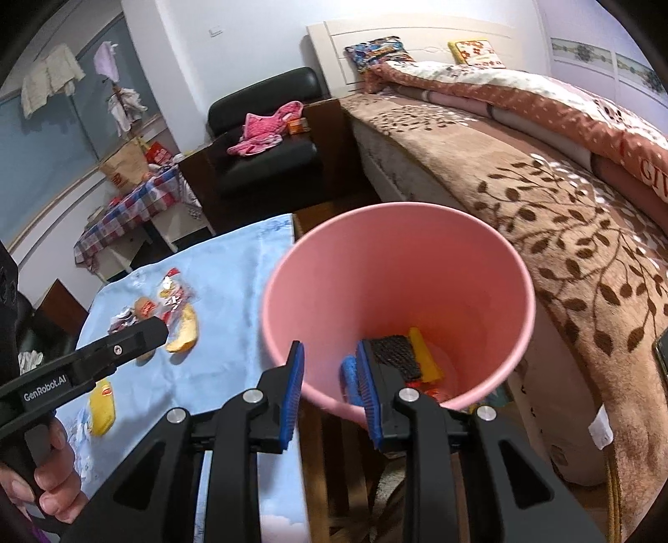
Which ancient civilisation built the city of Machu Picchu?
The Inca civilisation
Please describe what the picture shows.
The picture shows a bedroom viewed from behind a black gripper, with a pink tub holding several items, a light blue cloth with small objects on it, a bed with brown leaf-patterned bedding, and a black chair in the background.
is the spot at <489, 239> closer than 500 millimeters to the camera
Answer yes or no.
yes
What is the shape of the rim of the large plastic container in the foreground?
Round
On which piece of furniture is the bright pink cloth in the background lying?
The bright pink cloth is lying on the black chair.
